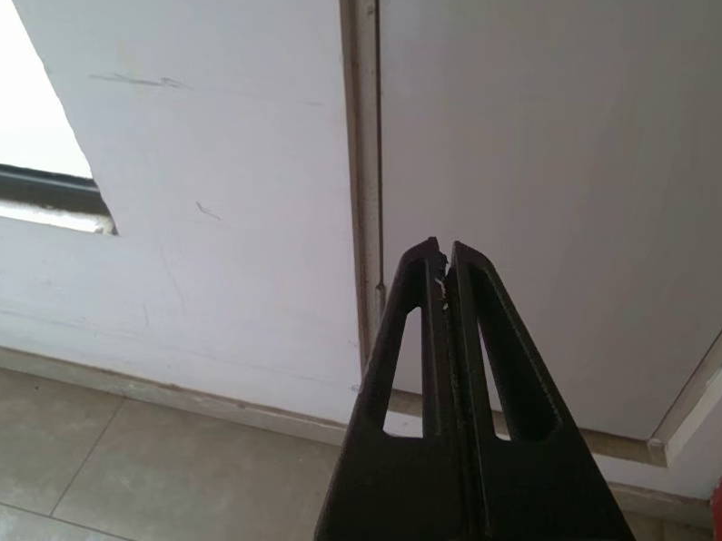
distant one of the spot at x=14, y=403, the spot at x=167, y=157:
the spot at x=14, y=403
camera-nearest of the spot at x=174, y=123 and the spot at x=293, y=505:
the spot at x=174, y=123
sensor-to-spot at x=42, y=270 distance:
110.8 cm
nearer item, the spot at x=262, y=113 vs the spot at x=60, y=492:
the spot at x=262, y=113
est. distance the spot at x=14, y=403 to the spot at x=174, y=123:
94.9 cm
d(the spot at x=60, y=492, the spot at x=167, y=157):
80.7 cm
